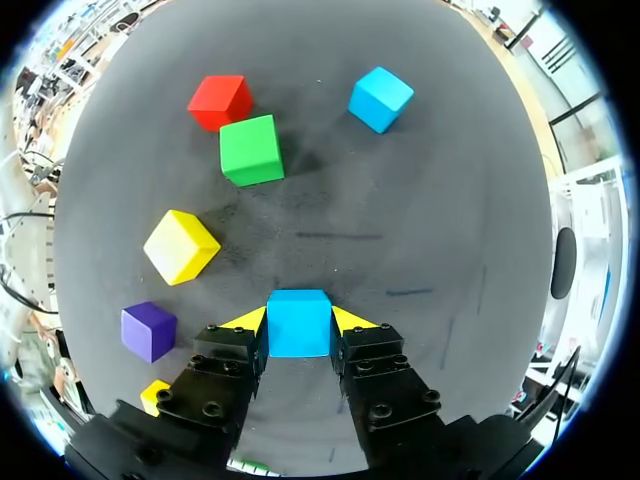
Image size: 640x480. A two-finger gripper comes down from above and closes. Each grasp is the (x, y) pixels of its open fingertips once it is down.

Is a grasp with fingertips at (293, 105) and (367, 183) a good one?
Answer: No

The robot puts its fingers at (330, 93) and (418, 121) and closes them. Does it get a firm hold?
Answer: Yes

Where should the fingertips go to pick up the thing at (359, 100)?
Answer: [[348, 85], [407, 130]]

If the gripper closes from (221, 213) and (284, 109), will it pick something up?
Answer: Yes

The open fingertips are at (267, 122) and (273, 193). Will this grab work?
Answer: Yes

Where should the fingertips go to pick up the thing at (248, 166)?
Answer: [[216, 168], [299, 149]]

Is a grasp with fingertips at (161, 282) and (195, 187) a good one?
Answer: Yes

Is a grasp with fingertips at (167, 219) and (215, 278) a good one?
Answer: Yes

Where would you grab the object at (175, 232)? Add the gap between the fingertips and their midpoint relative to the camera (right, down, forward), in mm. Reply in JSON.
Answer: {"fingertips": [[160, 289], [226, 197]], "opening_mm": 80, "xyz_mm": [-74, 8, 118]}

